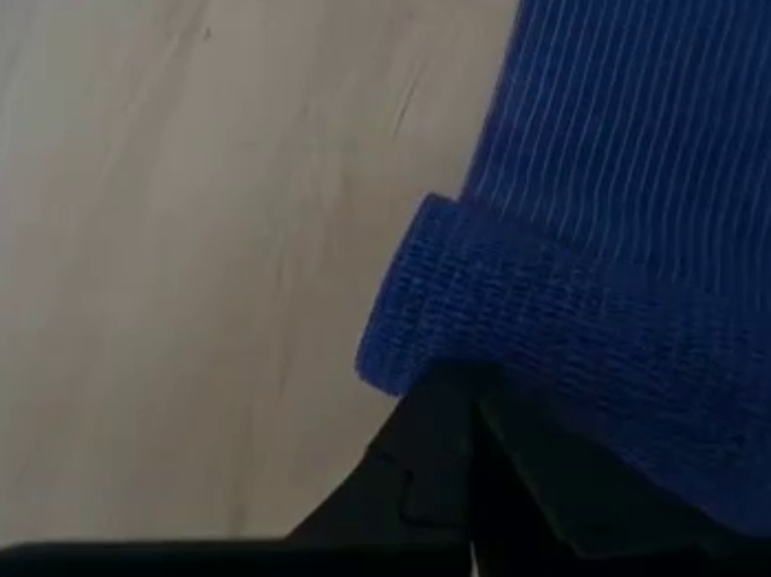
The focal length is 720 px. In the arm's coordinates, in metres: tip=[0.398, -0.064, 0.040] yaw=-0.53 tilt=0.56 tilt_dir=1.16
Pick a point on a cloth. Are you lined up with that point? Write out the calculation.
Cloth: pixel (695, 254)
Going straight down, the gripper lands at: (468, 403)
Offset right in the image ≈ 0.043 m
Offset up in the image ≈ 0.028 m
Image right, in the arm's axes = (cos(yaw), sin(yaw)) = (cos(-0.53), sin(-0.53)) = (0.863, -0.506)
Image up, in the arm's axes = (-sin(yaw), cos(yaw)) = (0.506, 0.863)
Move = offset right × image right + offset up × image up = 0.043 × (0.863, -0.506) + 0.028 × (0.506, 0.863) = (0.051, 0.002) m
Target = tip + move = (0.398, -0.064) + (0.051, 0.002) = (0.449, -0.062) m
Distance to move = √(0.051² + 0.002²) = 0.051 m
Lined up (within 0.02 m)? 0.051 ≥ 0.02, so no
